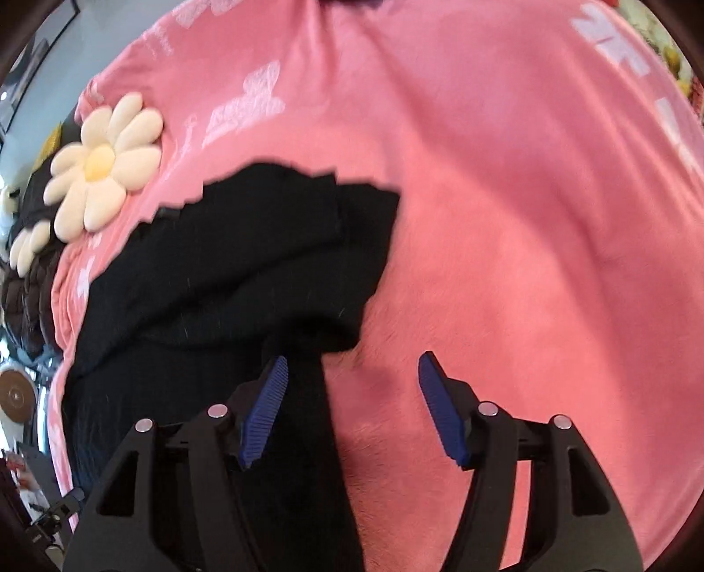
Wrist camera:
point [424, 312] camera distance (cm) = 15.2
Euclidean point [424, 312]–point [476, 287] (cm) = 3.9
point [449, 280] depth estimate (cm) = 16.1
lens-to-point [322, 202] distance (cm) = 17.5
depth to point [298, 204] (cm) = 17.8
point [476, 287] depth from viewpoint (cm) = 15.6
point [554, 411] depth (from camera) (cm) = 10.7
